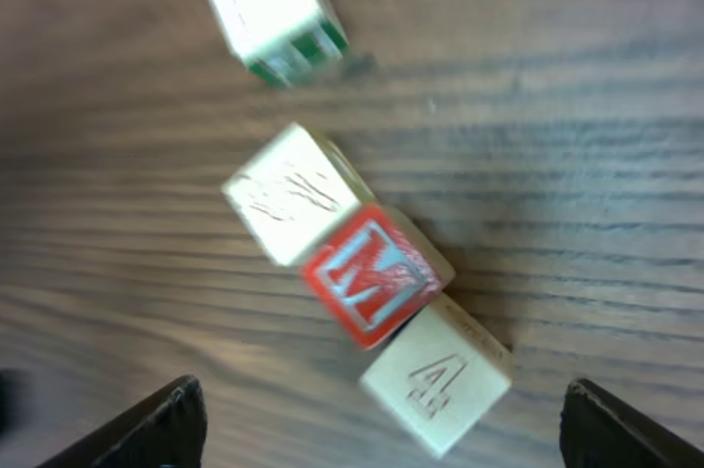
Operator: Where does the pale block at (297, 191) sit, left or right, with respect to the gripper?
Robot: left
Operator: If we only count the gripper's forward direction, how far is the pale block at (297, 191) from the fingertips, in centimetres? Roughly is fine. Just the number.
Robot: 6
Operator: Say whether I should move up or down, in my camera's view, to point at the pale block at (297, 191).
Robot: up
